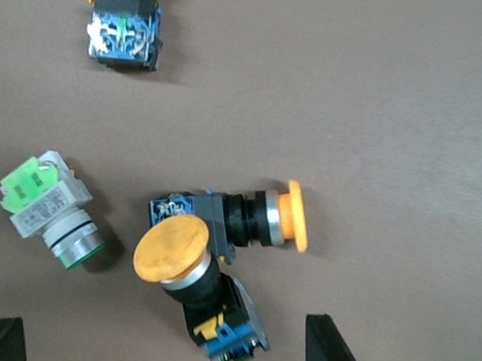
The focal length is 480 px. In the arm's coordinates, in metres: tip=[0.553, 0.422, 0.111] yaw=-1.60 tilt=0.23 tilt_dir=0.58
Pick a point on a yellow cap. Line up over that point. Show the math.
Yellow cap: pixel (171, 248)
Where the gripper would land: (188, 292)
Error right in the image ≈ -0.007 m
Error up in the image ≈ 0.020 m
Image right, in the arm's axes = (cos(yaw), sin(yaw)) = (cos(-1.60), sin(-1.60)) = (-0.029, -1.000)
Image up, in the arm's axes = (-sin(yaw), cos(yaw)) = (1.000, -0.029)
Move = error right × image right + error up × image up = -0.007 × (-0.029, -1.000) + 0.020 × (1.000, -0.029) = (0.020, 0.006) m
Target = tip + move = (0.553, 0.422) + (0.020, 0.006) = (0.573, 0.428) m
Length of the move = √(0.020² + 0.006²) = 0.021 m
Lined up to begin with (within 0.02 m)? 0.021 ≥ 0.02, so no
